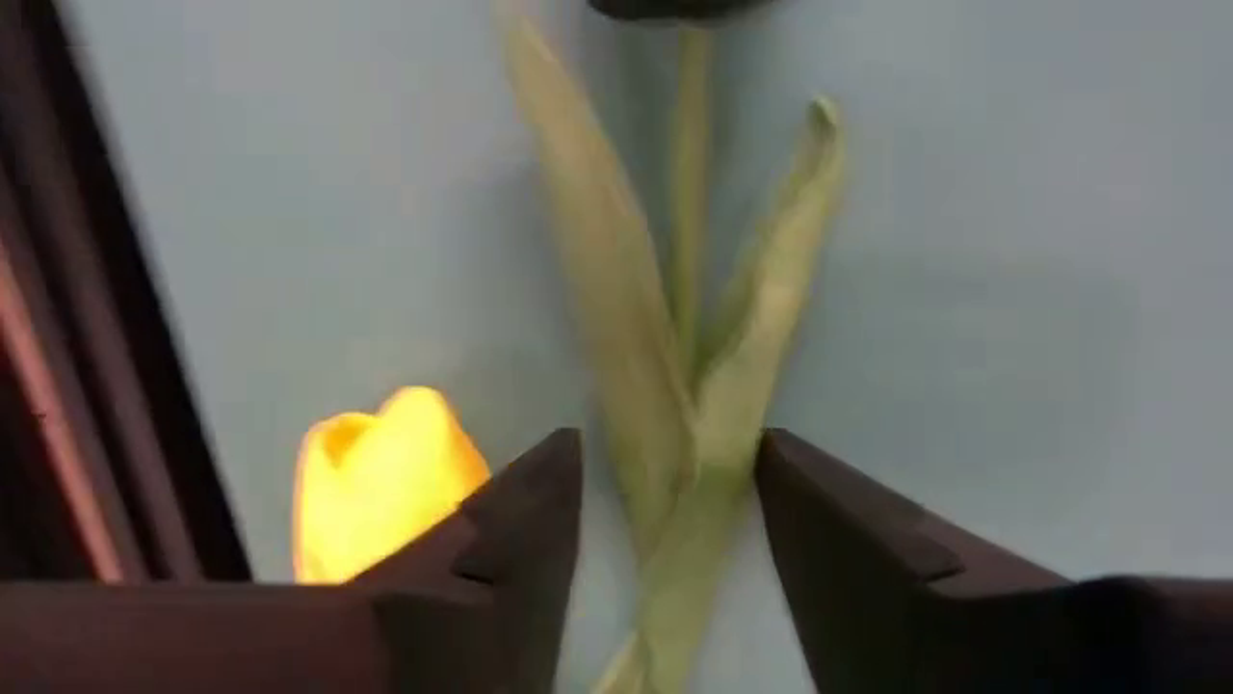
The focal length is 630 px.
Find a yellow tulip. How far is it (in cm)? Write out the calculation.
Position in the image: (392, 469)
Edges: (293, 528), (458, 423)
Size in pixels = sqrt((458 - 293)**2 + (528 - 423)**2) = 196 px
Real size ~ 3.4 cm
Depth = focal length * real size / size in pixels = 630 * 3.4 / 196 = 10.9 cm
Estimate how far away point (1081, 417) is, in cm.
10.3
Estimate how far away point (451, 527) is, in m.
0.068
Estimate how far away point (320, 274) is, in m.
0.118
